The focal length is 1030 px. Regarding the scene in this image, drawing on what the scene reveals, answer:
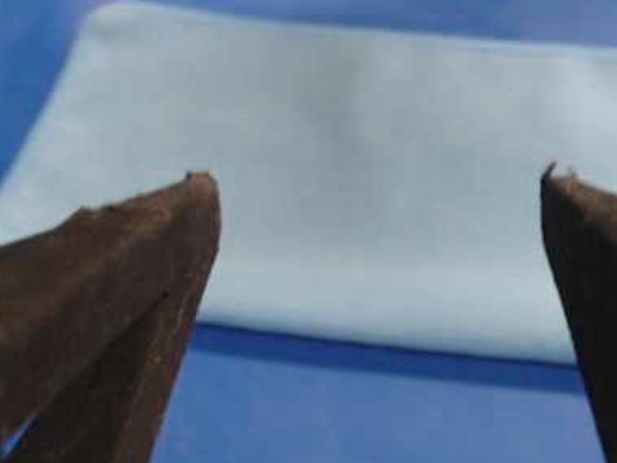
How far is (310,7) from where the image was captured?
17.70 inches

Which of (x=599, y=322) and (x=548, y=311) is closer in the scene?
(x=599, y=322)

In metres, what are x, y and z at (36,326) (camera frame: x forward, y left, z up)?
(0.100, 0.026, -0.009)

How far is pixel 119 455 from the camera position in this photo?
0.426 ft

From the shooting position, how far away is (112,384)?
0.137 metres

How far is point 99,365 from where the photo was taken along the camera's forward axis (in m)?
0.138

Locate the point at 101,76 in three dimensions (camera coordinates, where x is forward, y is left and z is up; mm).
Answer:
(433, 87, 65)

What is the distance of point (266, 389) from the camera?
337 millimetres

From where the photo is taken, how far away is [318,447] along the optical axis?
12.60 inches

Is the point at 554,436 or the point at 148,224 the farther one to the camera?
the point at 554,436

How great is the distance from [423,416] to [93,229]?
0.698 feet

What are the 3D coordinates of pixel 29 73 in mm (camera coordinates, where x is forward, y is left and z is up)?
(440, 118, 67)

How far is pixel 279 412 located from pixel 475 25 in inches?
7.62

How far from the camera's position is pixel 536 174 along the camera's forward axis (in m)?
0.376

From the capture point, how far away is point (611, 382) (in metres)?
0.134

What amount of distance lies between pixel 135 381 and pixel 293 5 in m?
0.336

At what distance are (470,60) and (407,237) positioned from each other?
94 mm

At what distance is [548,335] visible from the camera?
1.086ft

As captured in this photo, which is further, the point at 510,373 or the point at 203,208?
the point at 510,373

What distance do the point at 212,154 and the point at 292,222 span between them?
0.048 m

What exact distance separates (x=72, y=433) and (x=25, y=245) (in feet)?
0.083
